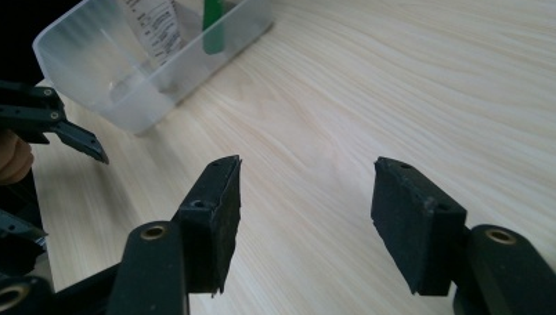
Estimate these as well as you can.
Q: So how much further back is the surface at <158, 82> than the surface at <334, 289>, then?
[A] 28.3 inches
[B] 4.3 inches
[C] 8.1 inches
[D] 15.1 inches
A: B
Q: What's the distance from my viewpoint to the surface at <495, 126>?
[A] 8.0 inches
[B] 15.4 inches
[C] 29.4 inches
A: A
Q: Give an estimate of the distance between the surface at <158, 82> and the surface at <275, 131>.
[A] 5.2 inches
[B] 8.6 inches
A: A
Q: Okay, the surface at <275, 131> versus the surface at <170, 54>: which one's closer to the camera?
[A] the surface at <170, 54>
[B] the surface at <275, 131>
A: B
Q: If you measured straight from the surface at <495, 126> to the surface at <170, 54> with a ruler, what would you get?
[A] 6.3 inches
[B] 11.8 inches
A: B
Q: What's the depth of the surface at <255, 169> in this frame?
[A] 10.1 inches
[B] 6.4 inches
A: A
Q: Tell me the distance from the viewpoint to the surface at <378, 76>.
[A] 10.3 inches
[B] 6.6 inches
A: A
